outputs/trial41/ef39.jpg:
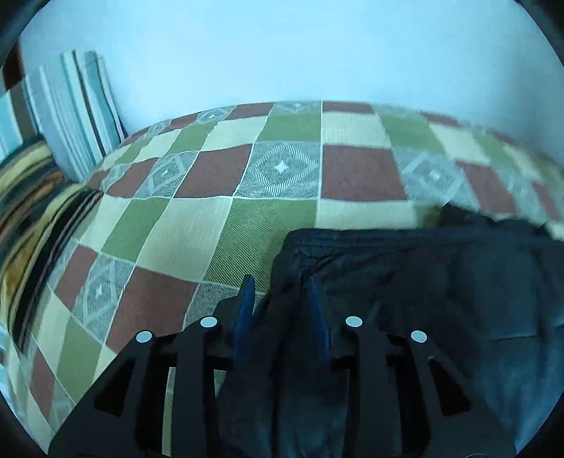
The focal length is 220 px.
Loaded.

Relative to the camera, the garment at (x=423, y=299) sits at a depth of 123 millimetres.
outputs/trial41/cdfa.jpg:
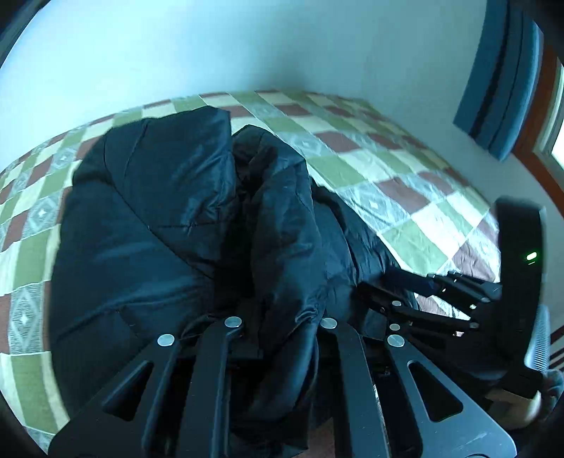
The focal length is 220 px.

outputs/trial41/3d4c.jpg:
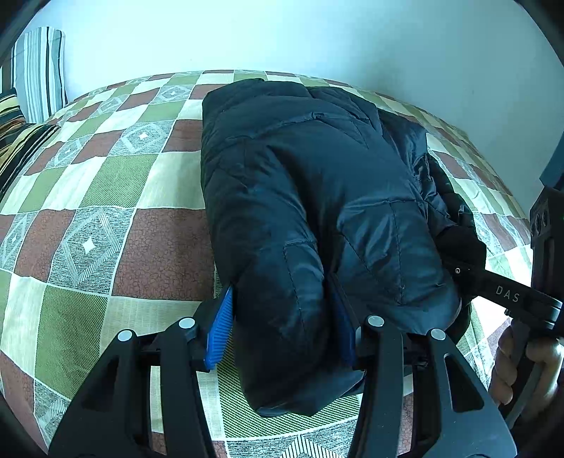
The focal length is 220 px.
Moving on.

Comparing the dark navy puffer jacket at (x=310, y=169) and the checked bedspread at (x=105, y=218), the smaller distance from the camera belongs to the dark navy puffer jacket.
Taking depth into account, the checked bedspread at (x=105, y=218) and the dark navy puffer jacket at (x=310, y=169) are 225 millimetres apart.
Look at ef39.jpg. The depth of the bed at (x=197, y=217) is 237 millimetres.
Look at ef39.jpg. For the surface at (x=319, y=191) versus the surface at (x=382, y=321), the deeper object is the surface at (x=319, y=191).
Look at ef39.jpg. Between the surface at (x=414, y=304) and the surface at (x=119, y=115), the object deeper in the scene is the surface at (x=119, y=115).
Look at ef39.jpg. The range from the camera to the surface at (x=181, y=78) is 422 millimetres.
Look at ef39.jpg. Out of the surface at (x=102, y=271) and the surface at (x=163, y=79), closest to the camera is the surface at (x=102, y=271).
